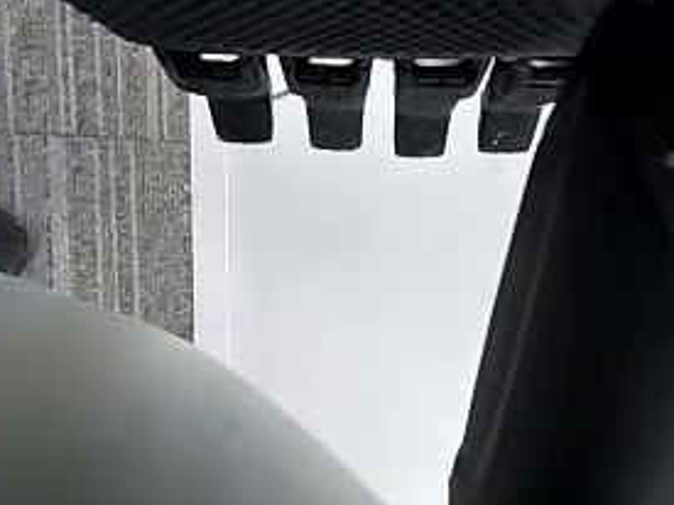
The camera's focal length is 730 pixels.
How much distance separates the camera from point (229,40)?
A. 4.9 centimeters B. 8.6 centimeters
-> B. 8.6 centimeters
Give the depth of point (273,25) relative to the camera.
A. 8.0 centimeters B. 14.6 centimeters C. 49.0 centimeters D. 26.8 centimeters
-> A. 8.0 centimeters
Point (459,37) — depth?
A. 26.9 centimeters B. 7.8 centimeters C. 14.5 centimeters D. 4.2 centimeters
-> B. 7.8 centimeters
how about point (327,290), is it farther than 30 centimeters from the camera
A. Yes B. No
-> A. Yes
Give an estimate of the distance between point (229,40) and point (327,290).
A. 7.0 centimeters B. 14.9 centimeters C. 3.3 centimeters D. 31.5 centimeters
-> D. 31.5 centimeters
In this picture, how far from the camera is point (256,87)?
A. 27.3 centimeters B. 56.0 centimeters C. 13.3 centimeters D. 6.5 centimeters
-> C. 13.3 centimeters
